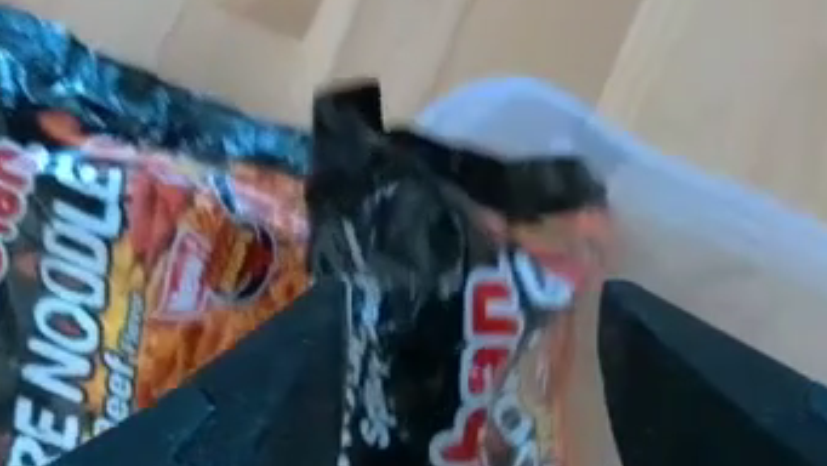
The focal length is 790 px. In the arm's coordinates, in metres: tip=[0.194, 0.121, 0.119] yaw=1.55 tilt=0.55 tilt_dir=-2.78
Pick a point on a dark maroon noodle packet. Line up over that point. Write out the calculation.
Dark maroon noodle packet: pixel (440, 338)
Spot straight below the gripper: (478, 310)
Error right in the picture ≈ -0.005 m
Error up in the picture ≈ -0.004 m
Picture right, in the arm's axes = (cos(yaw), sin(yaw)) = (cos(1.55), sin(1.55)) = (0.021, 1.000)
Picture up, in the arm's axes = (-sin(yaw), cos(yaw)) = (-1.000, 0.021)
Move = error right * picture right + error up * picture up = -0.005 * (0.021, 1.000) + (-0.004) * (-1.000, 0.021) = (0.004, -0.005) m
Goal = tip + move = (0.194, 0.121) + (0.004, -0.005) = (0.198, 0.116) m
Length of the move = sqrt(0.004^2 + (-0.005)^2) = 0.006 m
Lined up to begin with (within 0.02 m)? 0.006 < 0.02, so yes
